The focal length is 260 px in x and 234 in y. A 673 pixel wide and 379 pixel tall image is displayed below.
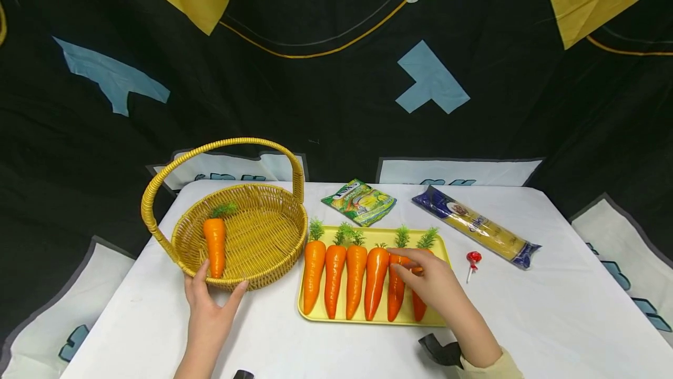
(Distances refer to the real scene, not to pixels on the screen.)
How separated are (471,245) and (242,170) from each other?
60.0 cm

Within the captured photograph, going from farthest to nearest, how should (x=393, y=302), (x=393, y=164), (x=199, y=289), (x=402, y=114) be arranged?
(x=393, y=164)
(x=402, y=114)
(x=393, y=302)
(x=199, y=289)

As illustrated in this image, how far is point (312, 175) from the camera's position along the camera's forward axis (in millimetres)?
702

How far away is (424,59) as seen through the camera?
1.487ft

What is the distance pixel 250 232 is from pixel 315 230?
0.146m

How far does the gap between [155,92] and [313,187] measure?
413 millimetres

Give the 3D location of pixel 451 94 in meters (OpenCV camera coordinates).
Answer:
(0.211, -0.206, 0.501)

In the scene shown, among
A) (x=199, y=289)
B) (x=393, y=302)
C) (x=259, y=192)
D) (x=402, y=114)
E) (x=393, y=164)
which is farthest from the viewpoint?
(x=393, y=164)

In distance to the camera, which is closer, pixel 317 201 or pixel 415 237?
pixel 415 237

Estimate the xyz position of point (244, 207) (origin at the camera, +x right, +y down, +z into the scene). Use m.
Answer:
(-0.238, 0.052, 0.617)

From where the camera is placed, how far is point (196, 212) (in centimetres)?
54.0

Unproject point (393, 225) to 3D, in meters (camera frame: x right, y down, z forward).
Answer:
(0.121, 0.098, 0.619)

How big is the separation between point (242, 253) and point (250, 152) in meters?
0.259

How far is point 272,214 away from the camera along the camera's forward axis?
0.615 meters

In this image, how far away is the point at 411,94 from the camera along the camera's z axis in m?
0.501

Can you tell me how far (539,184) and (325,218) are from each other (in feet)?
1.987

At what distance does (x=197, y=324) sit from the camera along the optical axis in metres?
0.377

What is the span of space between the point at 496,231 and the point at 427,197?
0.575ft

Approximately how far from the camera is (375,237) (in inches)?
21.48

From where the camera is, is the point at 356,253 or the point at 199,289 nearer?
the point at 199,289

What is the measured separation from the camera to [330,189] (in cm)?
69.5

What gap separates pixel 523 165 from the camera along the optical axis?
0.667 metres
